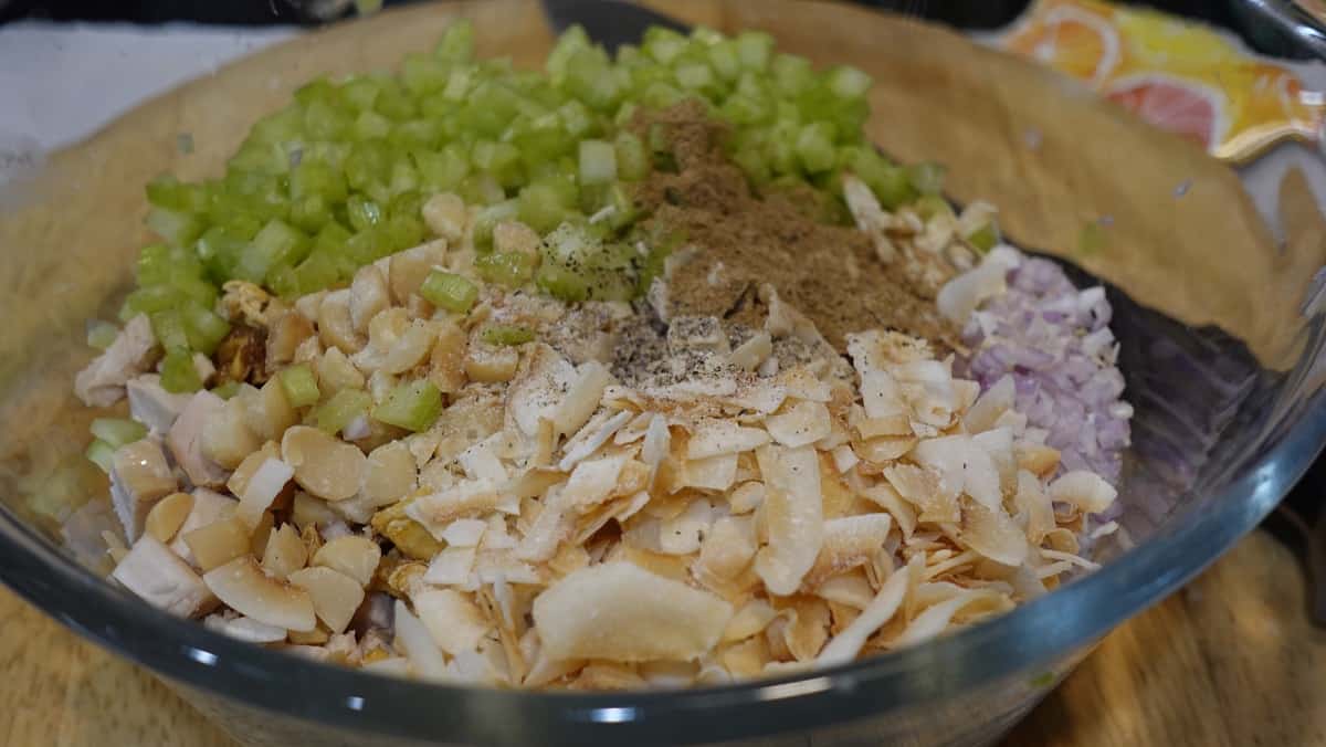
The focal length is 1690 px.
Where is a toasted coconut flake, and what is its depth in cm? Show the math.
Pixel: (625, 617)
Edge pixels: (533, 612), (727, 620)
Span in the image = √((727 - 533)² + (620 - 612)²) = 194 px
Physical span ≈ 3.1 cm
Depth = focal length · physical span / span in the image = 1690 · 3.1 / 194 = 27.0 cm
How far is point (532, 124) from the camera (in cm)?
37.2
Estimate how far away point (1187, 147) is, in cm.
39.0
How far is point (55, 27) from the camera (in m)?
0.39
